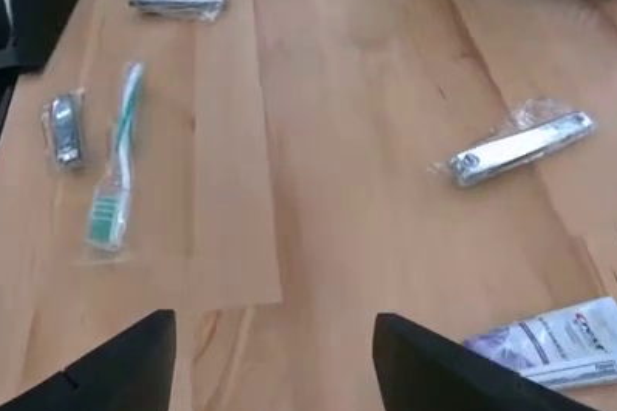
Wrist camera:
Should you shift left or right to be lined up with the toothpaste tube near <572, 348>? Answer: right
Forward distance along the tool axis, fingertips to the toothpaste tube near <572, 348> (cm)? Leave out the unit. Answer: 7.4
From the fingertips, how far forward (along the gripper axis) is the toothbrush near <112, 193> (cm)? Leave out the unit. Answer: 19.5
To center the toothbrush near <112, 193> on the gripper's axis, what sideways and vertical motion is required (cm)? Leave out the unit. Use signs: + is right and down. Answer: -8.5, 2.2
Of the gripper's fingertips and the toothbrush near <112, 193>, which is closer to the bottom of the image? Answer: the gripper's fingertips
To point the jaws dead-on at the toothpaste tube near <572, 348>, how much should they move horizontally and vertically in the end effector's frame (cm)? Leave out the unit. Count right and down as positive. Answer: 12.2, 5.2
